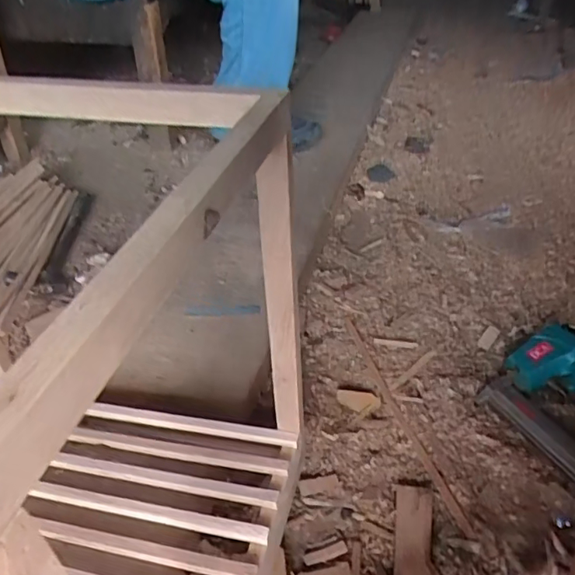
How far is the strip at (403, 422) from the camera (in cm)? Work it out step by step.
Opposite edges: (346, 322), (472, 538)
Actual span ~ 32.8 cm
Span in pixels = sqrt((472 - 346)**2 + (538 - 322)**2) = 250 px
Focal length ~ 530 px
Depth = focal length * actual span / span in pixels = 530 * 32.8 / 250 = 69.5 cm
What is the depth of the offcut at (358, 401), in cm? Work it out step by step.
Opposite edges: (336, 399), (380, 404)
Actual span ~ 5.9 cm
Span in pixels = sqrt((380 - 336)**2 + (404 - 399)**2) = 44 px
Depth = focal length * actual span / span in pixels = 530 * 5.9 / 44 = 71.1 cm
